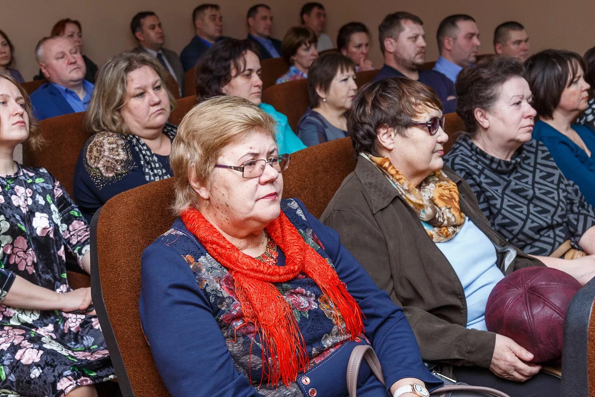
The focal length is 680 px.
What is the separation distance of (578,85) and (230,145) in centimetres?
183

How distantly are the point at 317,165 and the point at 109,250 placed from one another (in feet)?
2.44

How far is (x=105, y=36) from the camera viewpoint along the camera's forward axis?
590cm

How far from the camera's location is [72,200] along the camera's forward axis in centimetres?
233

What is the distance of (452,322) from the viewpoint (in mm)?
1808

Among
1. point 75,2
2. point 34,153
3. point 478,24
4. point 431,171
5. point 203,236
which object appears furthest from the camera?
point 478,24

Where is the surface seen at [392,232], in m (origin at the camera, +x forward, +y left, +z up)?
(1.77, -0.25, -0.09)

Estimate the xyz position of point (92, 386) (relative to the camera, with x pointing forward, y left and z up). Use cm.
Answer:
(180, 55, -51)

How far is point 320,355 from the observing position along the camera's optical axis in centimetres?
144

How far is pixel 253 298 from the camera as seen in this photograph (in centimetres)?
136

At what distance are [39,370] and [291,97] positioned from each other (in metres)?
2.26

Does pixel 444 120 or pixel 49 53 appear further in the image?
pixel 49 53

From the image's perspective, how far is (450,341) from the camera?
166 cm

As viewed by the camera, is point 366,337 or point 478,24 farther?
point 478,24

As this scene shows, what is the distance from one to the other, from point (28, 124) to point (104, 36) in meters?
4.02

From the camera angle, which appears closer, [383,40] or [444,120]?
[444,120]

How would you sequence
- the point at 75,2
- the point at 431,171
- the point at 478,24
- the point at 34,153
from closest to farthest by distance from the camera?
the point at 431,171 → the point at 34,153 → the point at 75,2 → the point at 478,24

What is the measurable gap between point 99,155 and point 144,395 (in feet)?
4.06

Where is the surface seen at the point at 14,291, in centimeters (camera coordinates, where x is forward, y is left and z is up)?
(188, 80, -26)

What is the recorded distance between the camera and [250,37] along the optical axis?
7.03 m

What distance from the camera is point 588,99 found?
9.67ft

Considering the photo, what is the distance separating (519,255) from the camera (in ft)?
6.80

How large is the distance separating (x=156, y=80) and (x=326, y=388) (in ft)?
5.07
